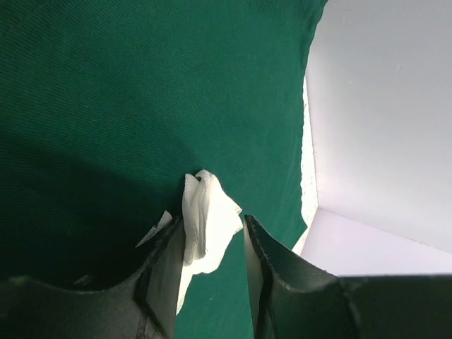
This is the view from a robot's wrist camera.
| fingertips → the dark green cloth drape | 7.9 centimetres |
